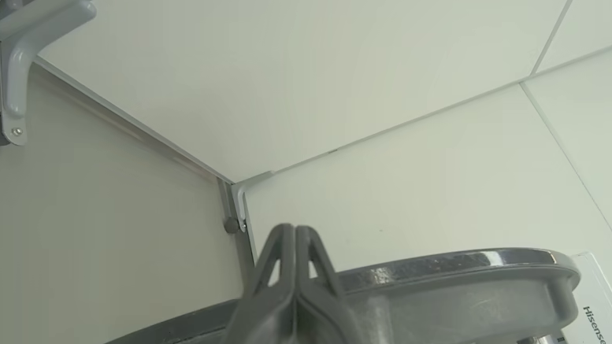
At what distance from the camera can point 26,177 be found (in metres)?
0.64

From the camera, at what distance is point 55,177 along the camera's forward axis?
70.0cm

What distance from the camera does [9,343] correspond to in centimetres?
49.7

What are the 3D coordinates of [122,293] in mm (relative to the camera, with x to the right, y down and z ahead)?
(-363, 242, 746)

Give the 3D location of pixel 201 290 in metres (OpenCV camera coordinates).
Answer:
(-0.282, 0.323, 1.027)

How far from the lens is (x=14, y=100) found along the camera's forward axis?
1.977ft

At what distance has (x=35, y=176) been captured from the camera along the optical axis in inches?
25.80

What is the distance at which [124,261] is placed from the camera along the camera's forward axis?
79.0 centimetres

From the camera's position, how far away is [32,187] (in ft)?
2.11

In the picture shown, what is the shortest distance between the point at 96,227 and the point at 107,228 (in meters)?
0.03

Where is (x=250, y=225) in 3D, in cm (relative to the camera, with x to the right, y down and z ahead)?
(-17.5, 17.6, 123.8)

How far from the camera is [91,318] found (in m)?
0.65

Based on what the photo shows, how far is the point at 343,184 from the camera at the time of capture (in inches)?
45.31

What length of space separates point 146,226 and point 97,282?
22.9 centimetres
